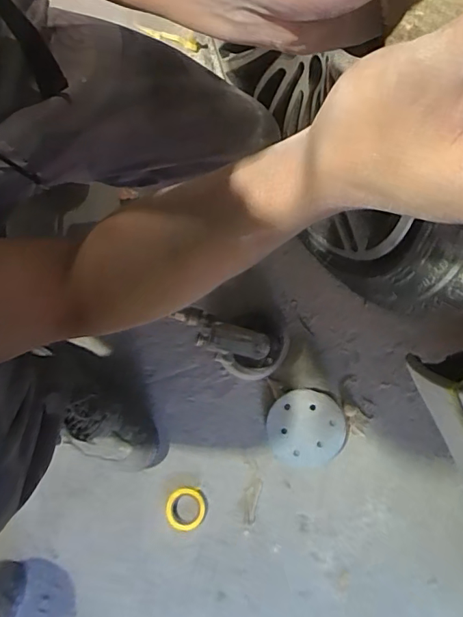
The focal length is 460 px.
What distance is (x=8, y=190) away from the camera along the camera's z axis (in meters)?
0.421

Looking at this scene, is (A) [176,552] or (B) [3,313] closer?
(B) [3,313]

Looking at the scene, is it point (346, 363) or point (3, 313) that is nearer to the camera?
point (3, 313)

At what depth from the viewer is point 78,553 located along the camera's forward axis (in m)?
0.759

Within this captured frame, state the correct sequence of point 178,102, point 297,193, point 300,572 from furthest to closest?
point 300,572, point 178,102, point 297,193

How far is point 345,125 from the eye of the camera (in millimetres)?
159

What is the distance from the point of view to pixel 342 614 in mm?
739

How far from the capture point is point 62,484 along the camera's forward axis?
0.752 metres

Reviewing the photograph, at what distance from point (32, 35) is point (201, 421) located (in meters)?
0.580

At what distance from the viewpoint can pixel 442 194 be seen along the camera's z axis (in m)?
0.150

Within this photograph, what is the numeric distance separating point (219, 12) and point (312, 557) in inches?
29.46

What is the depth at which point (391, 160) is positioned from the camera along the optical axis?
0.153 meters

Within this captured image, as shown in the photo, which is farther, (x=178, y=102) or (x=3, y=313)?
(x=178, y=102)

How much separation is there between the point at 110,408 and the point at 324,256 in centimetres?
37.1

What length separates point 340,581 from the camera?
0.756 m

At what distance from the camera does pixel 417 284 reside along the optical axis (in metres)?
0.386

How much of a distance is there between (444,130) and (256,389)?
648 mm

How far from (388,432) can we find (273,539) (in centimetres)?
23.3

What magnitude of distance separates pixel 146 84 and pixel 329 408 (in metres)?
0.530

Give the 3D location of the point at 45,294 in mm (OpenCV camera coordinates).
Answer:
(-126, -11, 315)

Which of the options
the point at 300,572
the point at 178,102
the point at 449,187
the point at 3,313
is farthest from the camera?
the point at 300,572

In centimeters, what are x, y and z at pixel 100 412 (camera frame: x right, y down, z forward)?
(-18.3, 13.8, 68.2)

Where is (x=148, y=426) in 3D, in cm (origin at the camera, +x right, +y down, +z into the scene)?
(-12.4, 16.8, 73.0)
